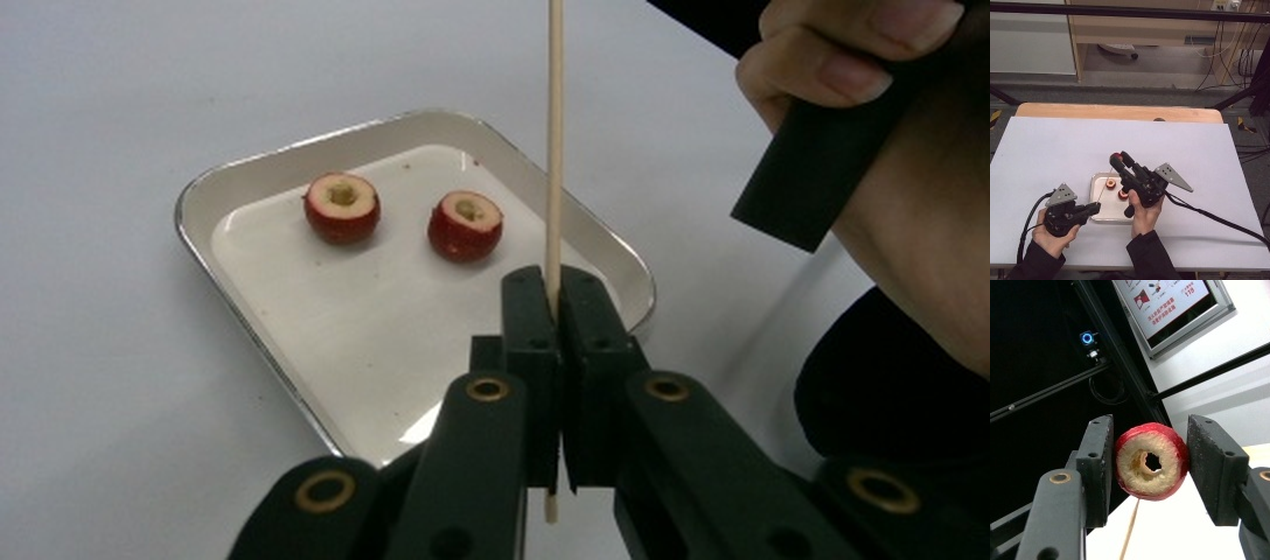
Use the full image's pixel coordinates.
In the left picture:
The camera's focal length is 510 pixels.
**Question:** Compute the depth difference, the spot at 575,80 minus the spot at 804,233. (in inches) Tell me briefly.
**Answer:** It's 9.1 inches deeper.

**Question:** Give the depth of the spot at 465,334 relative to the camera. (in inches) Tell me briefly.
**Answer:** Looks like 7.7 inches.

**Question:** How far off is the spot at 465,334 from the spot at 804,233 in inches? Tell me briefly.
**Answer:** It's about 4.6 inches.

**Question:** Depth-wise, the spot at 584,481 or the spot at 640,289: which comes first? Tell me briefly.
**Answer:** Looks like the spot at 584,481.

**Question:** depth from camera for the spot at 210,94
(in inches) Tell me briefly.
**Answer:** About 9.8 inches.

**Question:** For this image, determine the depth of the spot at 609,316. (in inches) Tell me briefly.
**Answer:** It's about 3.4 inches away.

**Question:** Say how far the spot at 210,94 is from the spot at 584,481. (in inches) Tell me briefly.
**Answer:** roughly 10.3 inches

